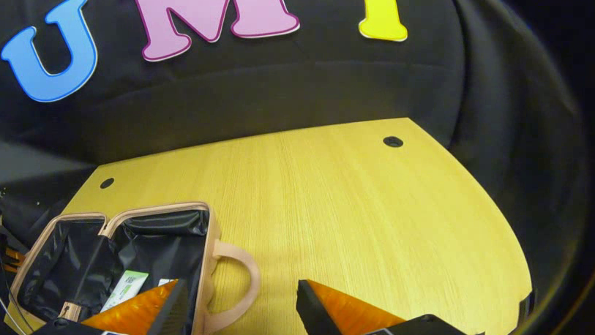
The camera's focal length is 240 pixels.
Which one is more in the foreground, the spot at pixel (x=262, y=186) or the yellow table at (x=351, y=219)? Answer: Closer: the yellow table at (x=351, y=219)
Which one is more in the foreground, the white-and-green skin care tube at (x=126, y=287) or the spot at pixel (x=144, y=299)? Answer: Closer: the spot at pixel (x=144, y=299)
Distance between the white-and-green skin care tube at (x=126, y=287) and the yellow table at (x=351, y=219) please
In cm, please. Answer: Around 41.9 cm.
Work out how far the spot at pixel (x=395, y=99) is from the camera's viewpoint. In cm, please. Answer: 63.6 cm or so.
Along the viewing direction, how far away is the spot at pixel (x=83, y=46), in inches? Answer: Around 11.5 in.
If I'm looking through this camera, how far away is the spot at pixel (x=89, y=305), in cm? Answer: The spot at pixel (x=89, y=305) sits about 19.3 cm away.
